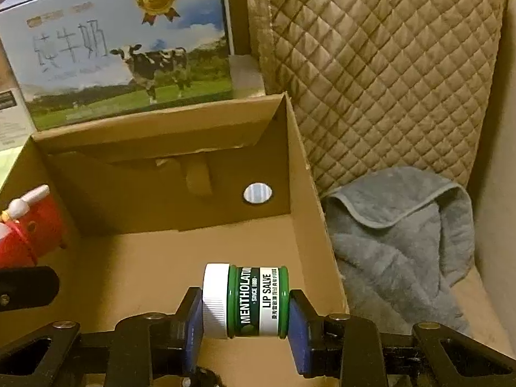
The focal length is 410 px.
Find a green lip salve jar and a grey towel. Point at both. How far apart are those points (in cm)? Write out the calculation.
Green lip salve jar: pixel (244, 300), depth: about 13.3 cm
Grey towel: pixel (399, 226), depth: about 63.3 cm
Offset across the image: about 25.0 cm
Depth offset = 63.3 - 13.3 = 50.0 cm
Total distance = sqrt(offset across the image^2 + depth offset^2) = sqrt(25.0^2 + 50.0^2) = 55.9 cm
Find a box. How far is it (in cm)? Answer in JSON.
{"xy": [123, 35], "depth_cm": 43.7}
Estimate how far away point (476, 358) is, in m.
0.072
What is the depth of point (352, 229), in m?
0.662
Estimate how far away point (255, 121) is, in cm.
30.3
